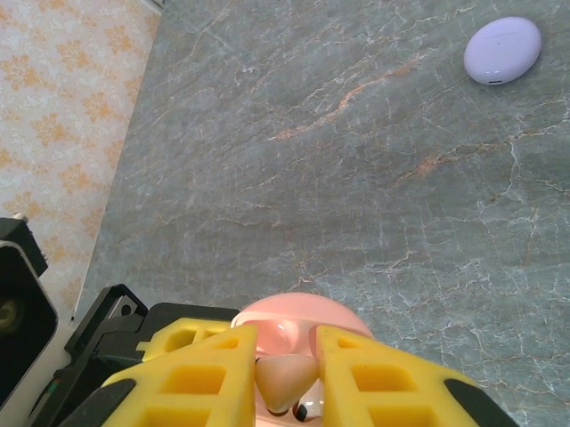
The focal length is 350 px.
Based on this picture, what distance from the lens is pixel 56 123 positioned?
61.4 centimetres

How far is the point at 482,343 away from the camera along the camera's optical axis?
235 millimetres

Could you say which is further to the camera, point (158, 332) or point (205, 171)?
point (205, 171)

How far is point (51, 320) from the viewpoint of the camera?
0.370 ft

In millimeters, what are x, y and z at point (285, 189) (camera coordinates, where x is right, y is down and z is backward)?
(-3, -22, -372)

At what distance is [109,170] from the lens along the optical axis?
2.276 ft

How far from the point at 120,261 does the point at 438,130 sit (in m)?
0.487

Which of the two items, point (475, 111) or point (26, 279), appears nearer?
point (26, 279)

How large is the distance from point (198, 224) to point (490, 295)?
13.05 inches

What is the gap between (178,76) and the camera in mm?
564

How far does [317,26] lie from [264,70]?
82mm

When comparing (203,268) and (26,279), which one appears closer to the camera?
(26,279)

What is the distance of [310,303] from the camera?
11.5 centimetres

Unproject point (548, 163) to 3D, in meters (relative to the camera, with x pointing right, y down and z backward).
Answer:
(0.177, -0.032, -0.235)

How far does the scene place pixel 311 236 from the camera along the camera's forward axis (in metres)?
0.339

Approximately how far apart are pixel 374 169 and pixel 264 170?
5.24 inches

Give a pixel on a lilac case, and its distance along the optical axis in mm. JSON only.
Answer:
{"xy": [500, 49], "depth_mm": 252}

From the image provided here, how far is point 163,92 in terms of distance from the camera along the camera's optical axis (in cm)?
58.1

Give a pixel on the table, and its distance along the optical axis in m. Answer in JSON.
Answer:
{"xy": [356, 178], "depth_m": 0.323}
